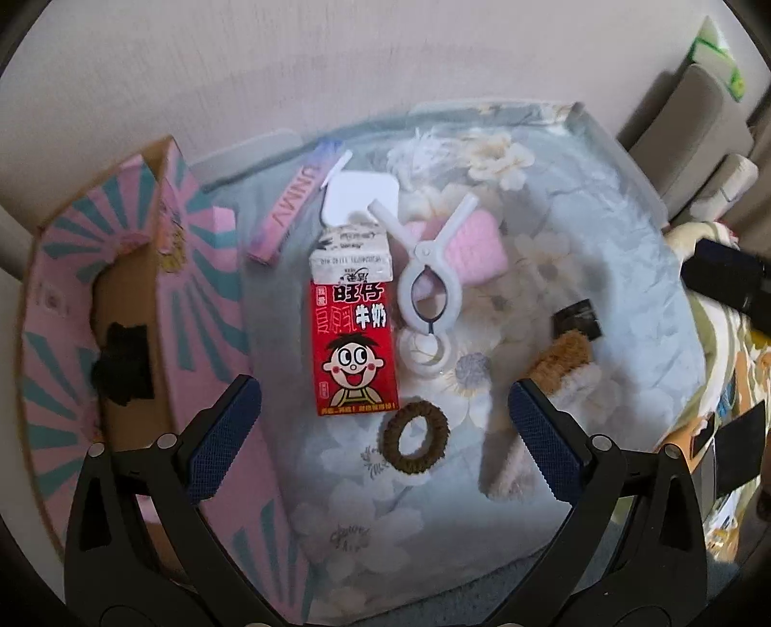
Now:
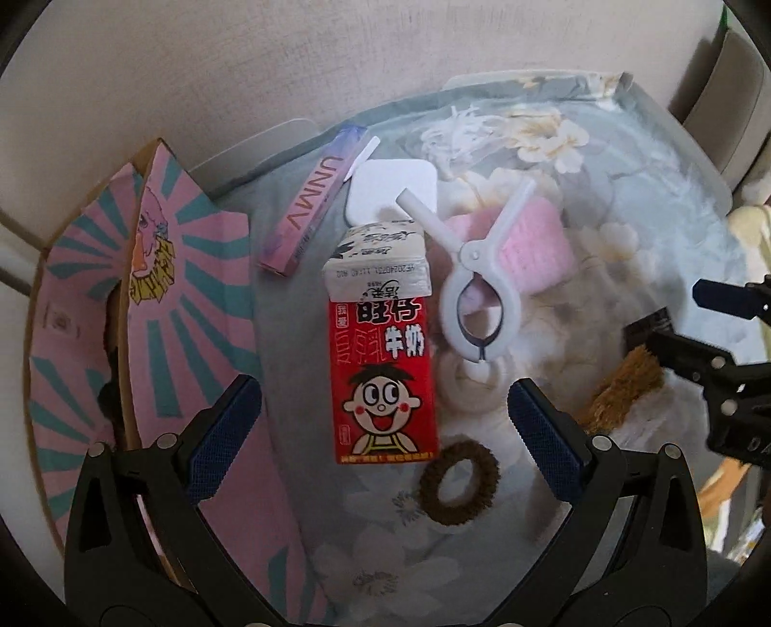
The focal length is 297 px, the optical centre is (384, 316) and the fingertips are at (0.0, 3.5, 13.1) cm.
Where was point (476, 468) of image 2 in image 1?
[429, 424]
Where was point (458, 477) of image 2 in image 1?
[415, 433]
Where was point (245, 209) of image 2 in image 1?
[232, 206]
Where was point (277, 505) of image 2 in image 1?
[261, 465]
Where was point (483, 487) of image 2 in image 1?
[436, 440]
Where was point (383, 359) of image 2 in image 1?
[354, 330]
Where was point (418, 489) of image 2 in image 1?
[382, 443]
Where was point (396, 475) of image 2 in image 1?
[363, 431]
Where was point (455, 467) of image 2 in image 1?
[411, 423]
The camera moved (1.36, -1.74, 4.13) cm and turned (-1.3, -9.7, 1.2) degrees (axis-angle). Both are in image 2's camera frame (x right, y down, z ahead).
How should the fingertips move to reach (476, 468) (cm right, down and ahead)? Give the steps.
In image 1: (429, 424)
Lens distortion: too large to triangulate
Estimated depth: about 15.2 cm
Right of the camera: about 5.4 cm
Down from the camera: about 8.9 cm
Offset = (right, down, depth) - fingertips = (5.4, 8.9, 15.2) - (0.0, 3.5, 13.1) = (5.4, 5.4, 2.1) cm
Between the fingers? no
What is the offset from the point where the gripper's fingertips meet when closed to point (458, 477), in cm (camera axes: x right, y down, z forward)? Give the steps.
In image 1: (415, 433)
Lens distortion: too large to triangulate
Estimated depth: about 15.2 cm
Right of the camera: about 4.4 cm
Down from the camera: about 9.4 cm
Offset = (right, down, depth) - fingertips = (4.4, 9.4, 15.2) - (0.0, 3.5, 13.1) = (4.4, 5.9, 2.1) cm
Between the fingers? no
